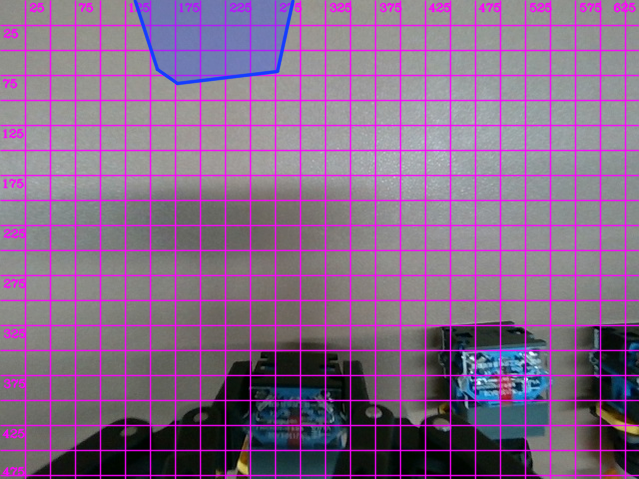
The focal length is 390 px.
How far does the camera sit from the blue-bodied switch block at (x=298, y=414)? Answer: Approx. 13.7 centimeters
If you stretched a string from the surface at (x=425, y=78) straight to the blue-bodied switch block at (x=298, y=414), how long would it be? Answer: Approx. 13.8 centimeters
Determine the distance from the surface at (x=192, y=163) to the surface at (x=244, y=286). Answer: Approx. 5.6 centimeters
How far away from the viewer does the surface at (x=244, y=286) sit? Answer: Approx. 16.7 centimeters
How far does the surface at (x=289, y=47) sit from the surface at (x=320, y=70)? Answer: Approx. 1.5 centimeters
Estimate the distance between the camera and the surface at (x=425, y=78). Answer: Approx. 15.5 centimeters
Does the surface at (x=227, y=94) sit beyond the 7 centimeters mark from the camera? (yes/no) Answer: Yes
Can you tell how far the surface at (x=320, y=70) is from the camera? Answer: Approx. 15.5 centimeters
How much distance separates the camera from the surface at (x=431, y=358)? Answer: Approx. 17.1 centimeters
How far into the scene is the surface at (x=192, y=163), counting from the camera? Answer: Approx. 16.0 centimeters
